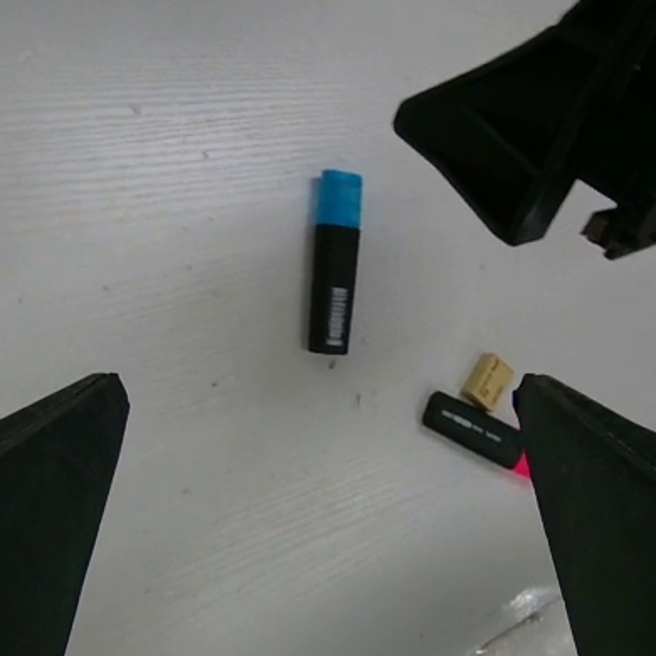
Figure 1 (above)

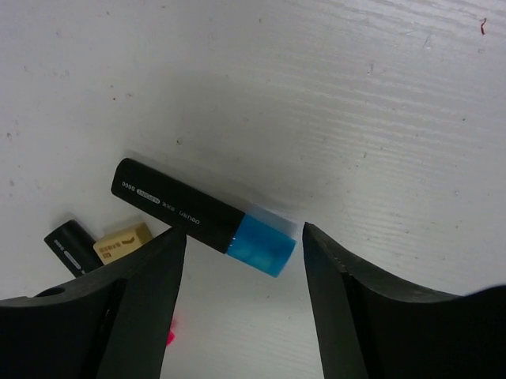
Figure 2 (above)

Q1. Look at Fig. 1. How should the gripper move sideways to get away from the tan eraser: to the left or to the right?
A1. Left

